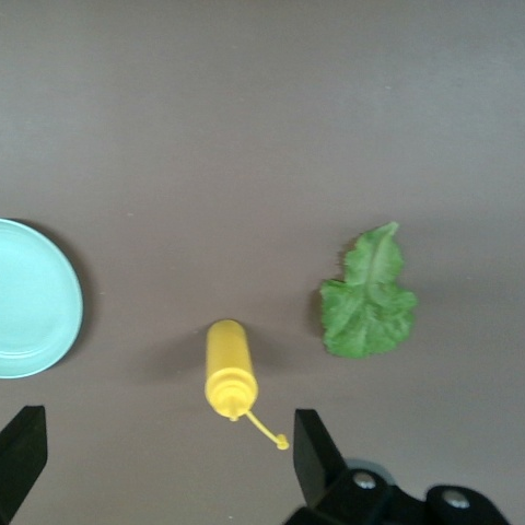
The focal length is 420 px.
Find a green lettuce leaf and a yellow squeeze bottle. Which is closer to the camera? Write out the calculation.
Green lettuce leaf: pixel (368, 316), depth ~ 50.9 cm
Yellow squeeze bottle: pixel (232, 385), depth ~ 37.7 cm
Depths: 37.7 < 50.9
Answer: yellow squeeze bottle
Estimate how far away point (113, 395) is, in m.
0.549
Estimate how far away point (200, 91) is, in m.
0.460
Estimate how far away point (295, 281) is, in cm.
50.9
